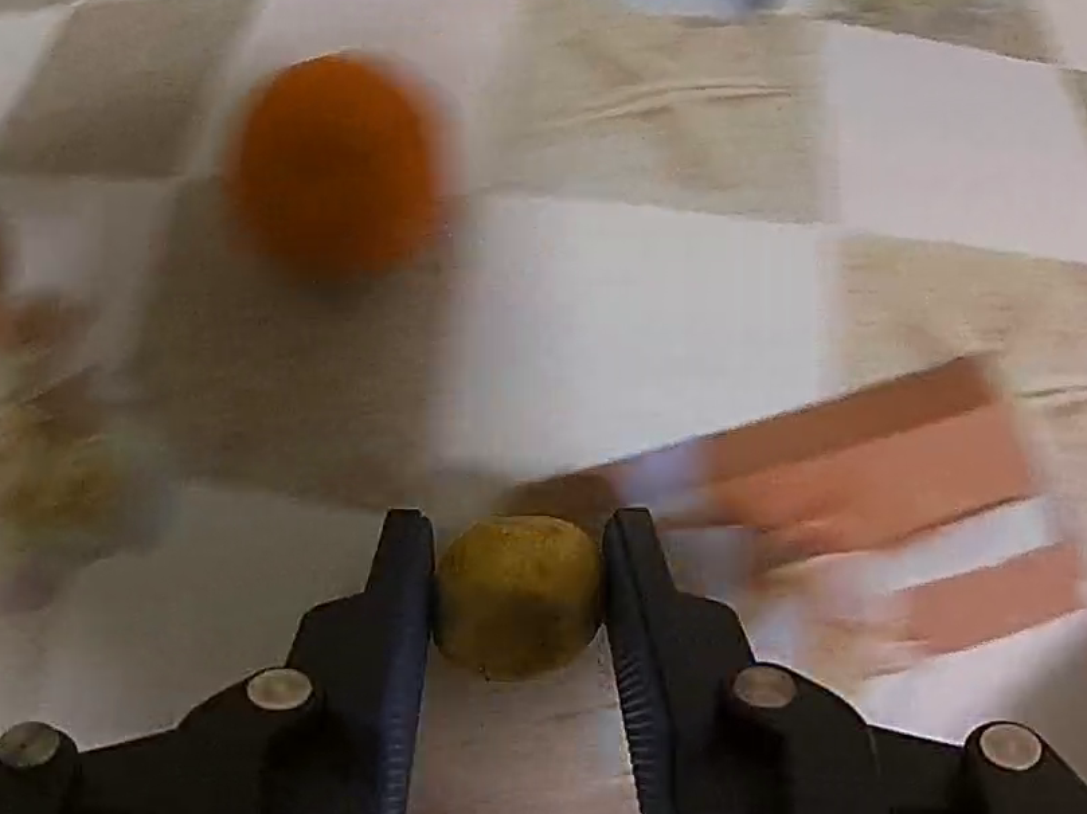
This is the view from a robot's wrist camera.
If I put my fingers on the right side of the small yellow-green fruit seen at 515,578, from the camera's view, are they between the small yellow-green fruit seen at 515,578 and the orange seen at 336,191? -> no
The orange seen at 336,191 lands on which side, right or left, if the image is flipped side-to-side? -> right
